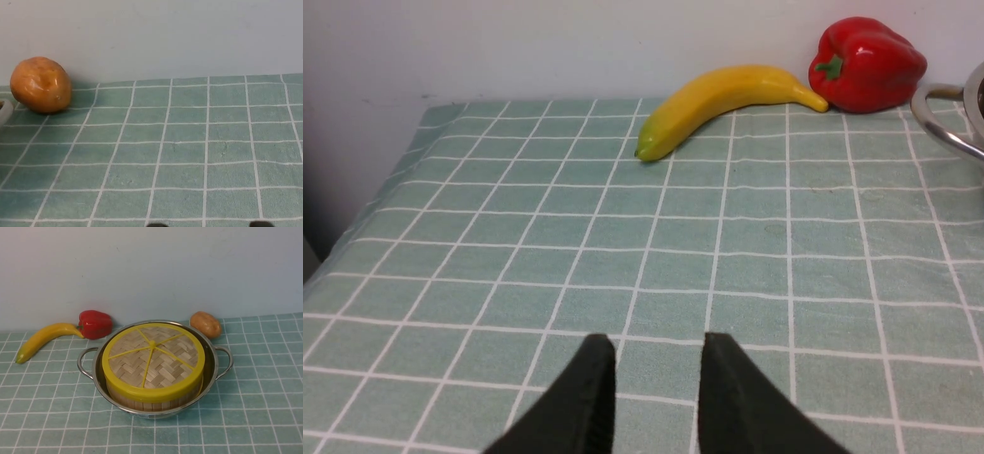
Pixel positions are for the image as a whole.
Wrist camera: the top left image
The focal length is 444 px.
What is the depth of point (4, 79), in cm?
61.7
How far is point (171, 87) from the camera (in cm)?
58.7
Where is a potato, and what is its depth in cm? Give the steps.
Position in the image: (40, 84)
Endpoints: (30, 109), (54, 61)
Apparent size = √((54 - 30)² + (109 - 61)²) = 54 px
Physical size ≈ 6.4 cm
Distance from the camera = focal length · physical size / apparent size = 444 · 6.4 / 54 = 52.6 cm
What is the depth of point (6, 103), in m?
0.400
